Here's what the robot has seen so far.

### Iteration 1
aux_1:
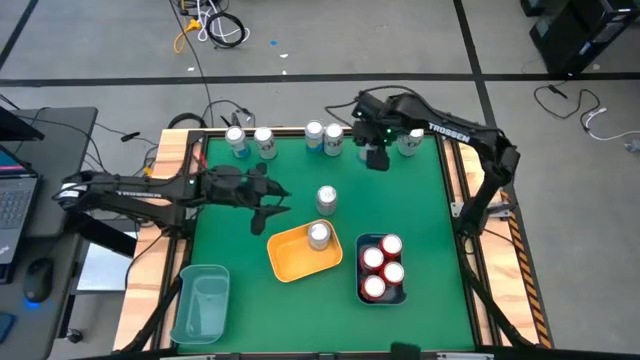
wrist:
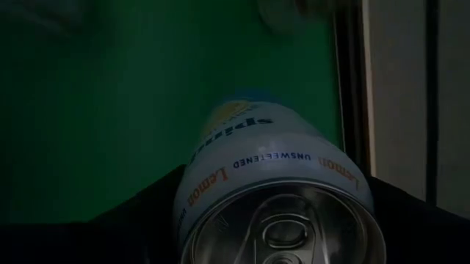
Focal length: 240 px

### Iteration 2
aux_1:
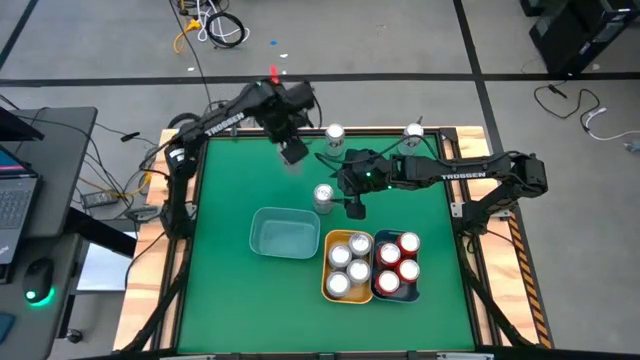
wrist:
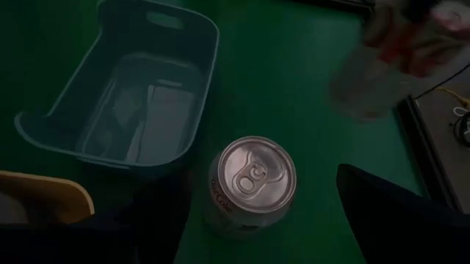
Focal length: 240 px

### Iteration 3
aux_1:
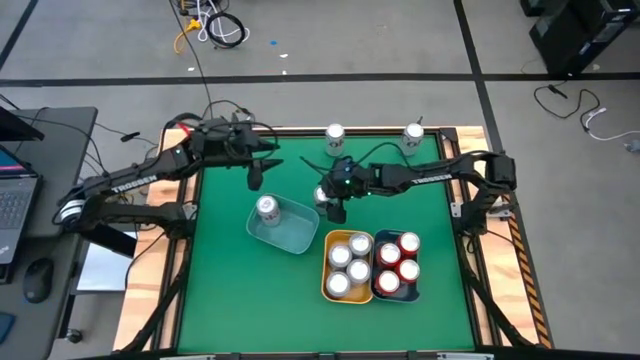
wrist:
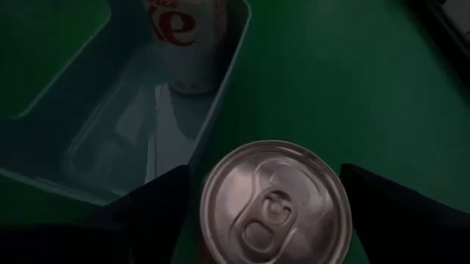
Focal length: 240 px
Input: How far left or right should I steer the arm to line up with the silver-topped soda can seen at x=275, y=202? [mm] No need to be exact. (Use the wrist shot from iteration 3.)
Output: 4 mm right or so.
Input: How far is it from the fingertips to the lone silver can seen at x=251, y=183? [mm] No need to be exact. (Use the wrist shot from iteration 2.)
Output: Approximately 51 mm.
